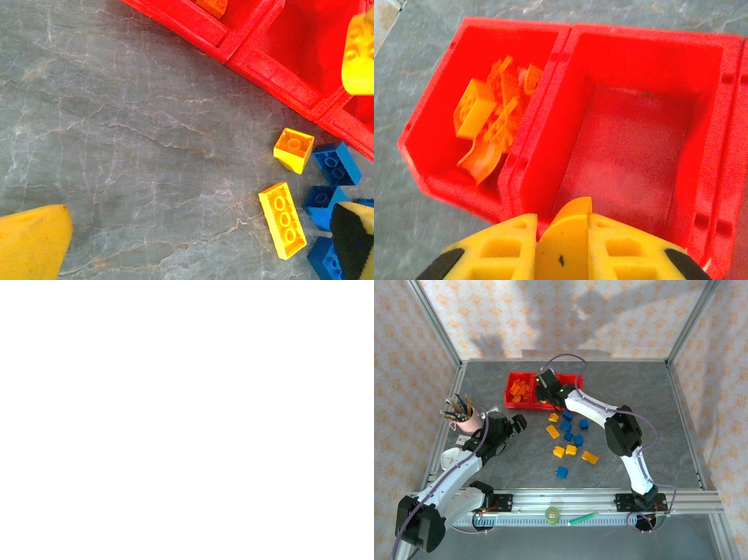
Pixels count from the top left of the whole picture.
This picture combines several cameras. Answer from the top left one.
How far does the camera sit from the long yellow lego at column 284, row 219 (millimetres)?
259
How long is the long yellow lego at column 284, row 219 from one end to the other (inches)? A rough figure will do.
3
